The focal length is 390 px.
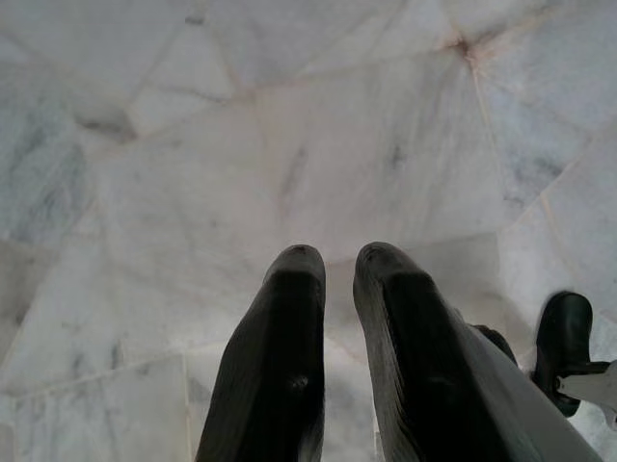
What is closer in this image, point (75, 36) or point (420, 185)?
point (420, 185)

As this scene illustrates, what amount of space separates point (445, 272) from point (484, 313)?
0.093 metres

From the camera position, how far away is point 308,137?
69.5cm

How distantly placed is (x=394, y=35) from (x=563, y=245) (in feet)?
1.519

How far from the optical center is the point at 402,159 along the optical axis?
678mm

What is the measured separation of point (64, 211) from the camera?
2.431 ft

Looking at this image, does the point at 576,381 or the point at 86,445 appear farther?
the point at 86,445

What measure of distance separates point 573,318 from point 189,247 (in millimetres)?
664

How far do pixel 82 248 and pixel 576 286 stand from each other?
878mm

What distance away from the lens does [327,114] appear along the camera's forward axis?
692 millimetres

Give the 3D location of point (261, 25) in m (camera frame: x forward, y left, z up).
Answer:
(0.705, 0.086, 0.375)

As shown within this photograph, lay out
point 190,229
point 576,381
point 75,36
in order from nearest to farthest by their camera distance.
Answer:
point 576,381 < point 190,229 < point 75,36

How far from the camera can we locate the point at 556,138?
25.86 inches

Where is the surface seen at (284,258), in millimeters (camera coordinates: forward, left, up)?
(100, 6, -7)

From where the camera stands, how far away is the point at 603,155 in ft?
2.132

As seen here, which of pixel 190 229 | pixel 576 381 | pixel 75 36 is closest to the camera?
pixel 576 381

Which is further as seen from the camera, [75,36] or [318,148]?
[75,36]

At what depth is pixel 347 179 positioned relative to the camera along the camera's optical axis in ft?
2.254

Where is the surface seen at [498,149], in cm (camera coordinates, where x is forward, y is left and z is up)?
(66.4, -32.3, 14.1)

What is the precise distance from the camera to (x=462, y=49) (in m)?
0.674

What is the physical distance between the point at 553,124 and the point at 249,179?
533 millimetres

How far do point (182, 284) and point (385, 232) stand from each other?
37.6 cm

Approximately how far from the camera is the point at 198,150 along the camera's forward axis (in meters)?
0.714
